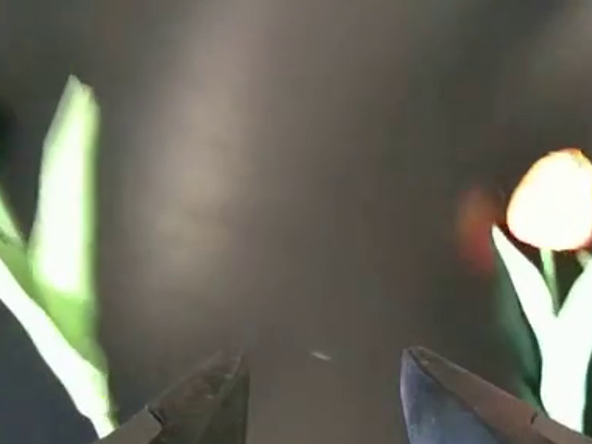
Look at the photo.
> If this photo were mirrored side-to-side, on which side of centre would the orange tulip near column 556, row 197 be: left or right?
left
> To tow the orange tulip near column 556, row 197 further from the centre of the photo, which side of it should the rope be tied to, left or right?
right
